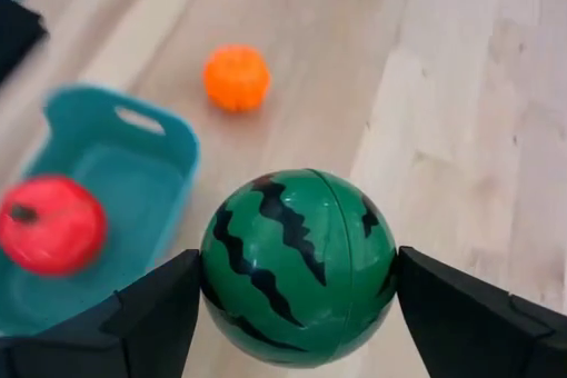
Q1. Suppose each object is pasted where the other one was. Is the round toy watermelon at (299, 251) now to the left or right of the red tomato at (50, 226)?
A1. left

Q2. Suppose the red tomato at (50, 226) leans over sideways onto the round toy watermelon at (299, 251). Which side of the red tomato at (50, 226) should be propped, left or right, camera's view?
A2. right

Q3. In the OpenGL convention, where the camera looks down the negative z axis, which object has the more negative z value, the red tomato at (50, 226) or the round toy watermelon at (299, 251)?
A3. the red tomato

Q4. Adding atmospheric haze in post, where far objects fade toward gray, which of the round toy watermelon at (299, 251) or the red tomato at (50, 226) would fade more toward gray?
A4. the red tomato

